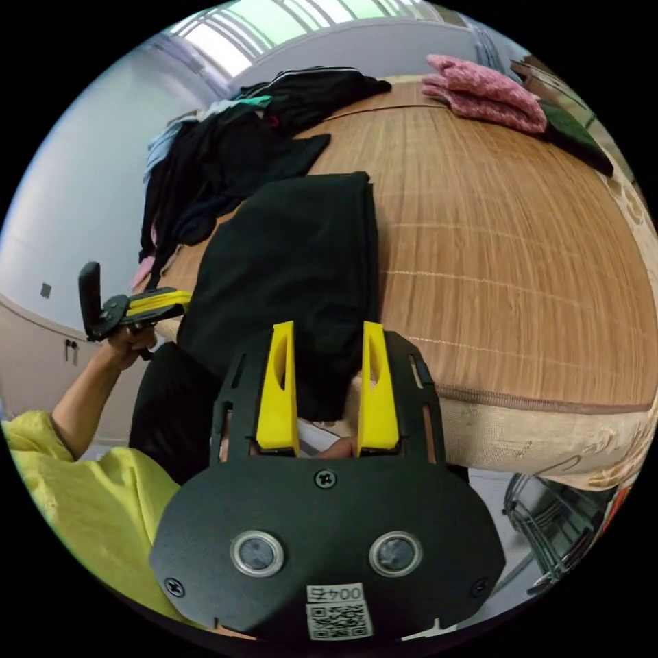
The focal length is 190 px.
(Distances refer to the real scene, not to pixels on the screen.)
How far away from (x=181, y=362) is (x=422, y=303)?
51.5cm

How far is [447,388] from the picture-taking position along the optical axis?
0.13m

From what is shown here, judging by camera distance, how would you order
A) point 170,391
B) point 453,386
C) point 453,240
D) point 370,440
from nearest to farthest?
point 370,440, point 453,386, point 453,240, point 170,391

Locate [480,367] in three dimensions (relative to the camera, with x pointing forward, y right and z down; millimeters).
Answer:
(126, 125, 27)

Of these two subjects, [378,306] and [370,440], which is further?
[378,306]

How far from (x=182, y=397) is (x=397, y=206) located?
550 mm

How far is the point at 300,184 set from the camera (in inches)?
6.75

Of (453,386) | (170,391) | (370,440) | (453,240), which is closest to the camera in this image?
(370,440)

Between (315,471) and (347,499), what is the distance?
0.01m

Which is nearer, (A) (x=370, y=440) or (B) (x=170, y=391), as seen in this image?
(A) (x=370, y=440)

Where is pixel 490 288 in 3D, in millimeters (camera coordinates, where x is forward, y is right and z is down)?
(136, 149, -41)

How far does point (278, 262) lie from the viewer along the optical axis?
0.18m

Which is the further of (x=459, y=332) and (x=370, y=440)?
(x=459, y=332)

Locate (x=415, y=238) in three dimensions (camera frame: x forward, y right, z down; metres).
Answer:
(0.180, 0.093, -0.103)

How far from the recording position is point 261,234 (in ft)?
0.62

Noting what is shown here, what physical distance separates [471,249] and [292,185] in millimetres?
206

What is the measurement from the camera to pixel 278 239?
0.18m

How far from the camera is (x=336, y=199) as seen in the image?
0.519ft

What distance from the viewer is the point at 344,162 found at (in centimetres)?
27.1

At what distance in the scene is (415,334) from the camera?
15.7cm

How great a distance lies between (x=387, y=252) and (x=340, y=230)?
0.203 ft

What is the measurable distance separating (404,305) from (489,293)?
3.31 inches

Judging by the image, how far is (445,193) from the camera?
6.95 inches
